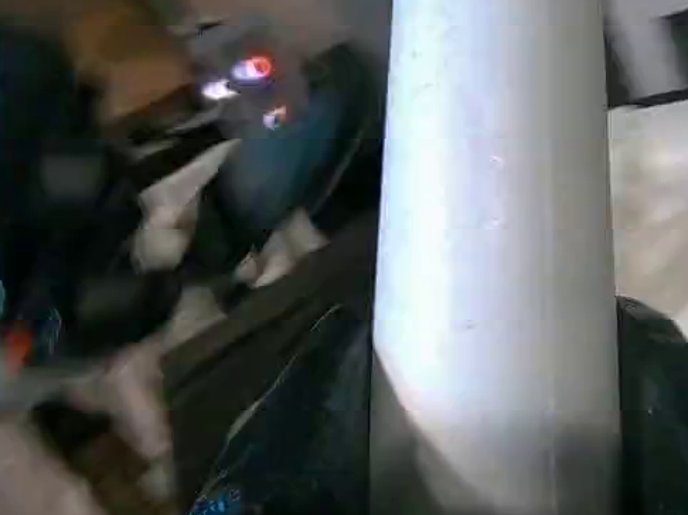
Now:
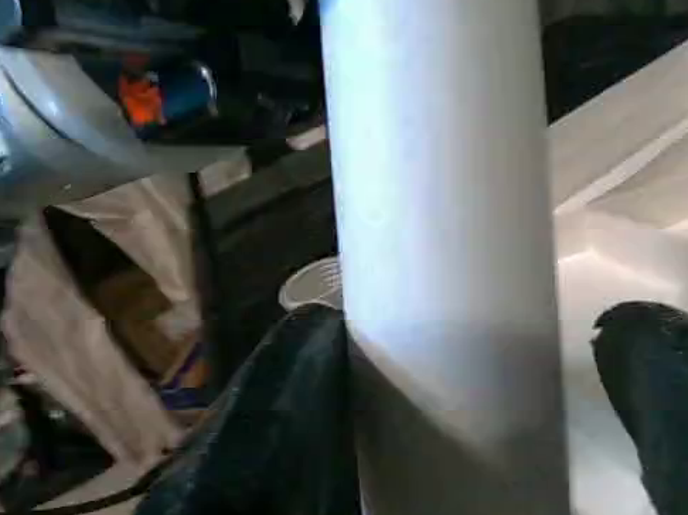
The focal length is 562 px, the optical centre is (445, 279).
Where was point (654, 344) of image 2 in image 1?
on the gripper
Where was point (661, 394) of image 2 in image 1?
on the gripper
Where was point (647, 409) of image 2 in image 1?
on the gripper
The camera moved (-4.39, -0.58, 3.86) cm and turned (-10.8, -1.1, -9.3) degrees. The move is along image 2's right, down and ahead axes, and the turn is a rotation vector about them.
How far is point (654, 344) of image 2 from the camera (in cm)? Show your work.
In image 1: it moves with the camera, so can't triangulate
Estimated depth ≈ 8.4 cm
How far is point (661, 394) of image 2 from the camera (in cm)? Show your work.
In image 1: it moves with the camera, so can't triangulate
Estimated depth ≈ 7.9 cm
